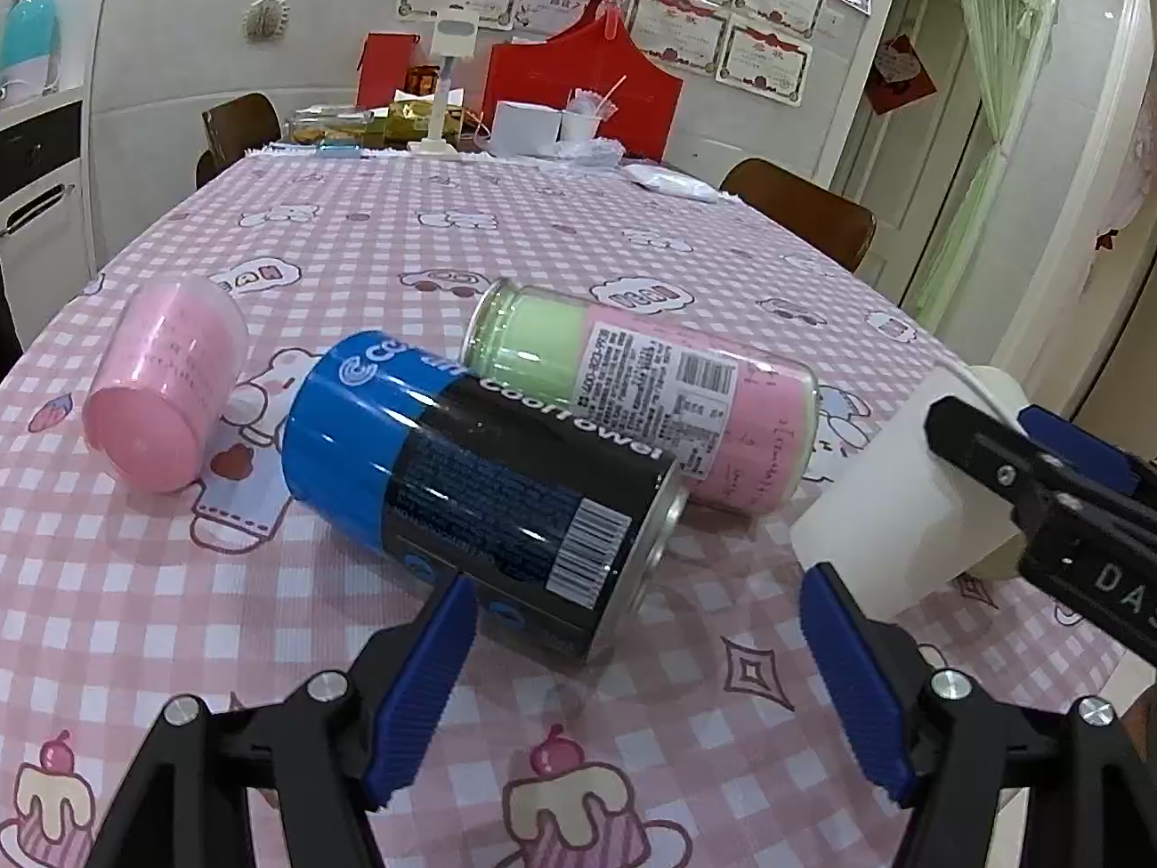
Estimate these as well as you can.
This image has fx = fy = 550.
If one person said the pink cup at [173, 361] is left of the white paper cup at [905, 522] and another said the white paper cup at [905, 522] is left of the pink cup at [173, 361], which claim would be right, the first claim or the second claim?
the first claim
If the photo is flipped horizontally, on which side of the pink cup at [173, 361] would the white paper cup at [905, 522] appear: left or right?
left
